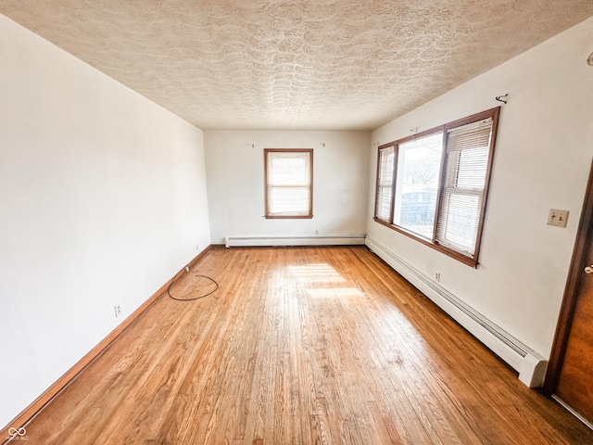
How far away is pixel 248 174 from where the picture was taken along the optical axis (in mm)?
4707

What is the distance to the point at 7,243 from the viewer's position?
1.30 meters

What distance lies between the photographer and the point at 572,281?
1.43m

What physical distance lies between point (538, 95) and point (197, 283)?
3965mm

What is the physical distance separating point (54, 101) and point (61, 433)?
2085 mm

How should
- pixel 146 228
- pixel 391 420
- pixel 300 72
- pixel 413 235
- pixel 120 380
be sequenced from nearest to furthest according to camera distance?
pixel 391 420 → pixel 120 380 → pixel 300 72 → pixel 146 228 → pixel 413 235

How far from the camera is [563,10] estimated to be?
1.27 metres

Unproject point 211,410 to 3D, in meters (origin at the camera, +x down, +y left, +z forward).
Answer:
(1.19, 0.54, 1.46)

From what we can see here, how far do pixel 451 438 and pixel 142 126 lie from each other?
12.3 feet

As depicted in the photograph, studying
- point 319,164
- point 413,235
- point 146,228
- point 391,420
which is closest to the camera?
point 391,420

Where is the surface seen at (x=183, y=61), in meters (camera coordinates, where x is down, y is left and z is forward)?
(-1.29, 0.91, 1.85)

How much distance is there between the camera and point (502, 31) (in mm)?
1465

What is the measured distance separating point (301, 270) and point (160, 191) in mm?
2323

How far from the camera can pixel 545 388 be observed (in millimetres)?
1554

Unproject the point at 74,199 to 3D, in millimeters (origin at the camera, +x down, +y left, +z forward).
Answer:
(-171, 1676, 1735)

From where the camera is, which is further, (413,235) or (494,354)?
(413,235)

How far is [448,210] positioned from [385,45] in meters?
1.81

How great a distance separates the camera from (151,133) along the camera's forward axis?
281 cm

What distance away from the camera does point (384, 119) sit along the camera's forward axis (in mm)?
3742

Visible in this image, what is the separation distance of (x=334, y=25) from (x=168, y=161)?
273 cm

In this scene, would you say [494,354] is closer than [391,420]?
No

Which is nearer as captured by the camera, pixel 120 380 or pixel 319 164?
pixel 120 380

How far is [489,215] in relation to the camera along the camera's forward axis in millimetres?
2031
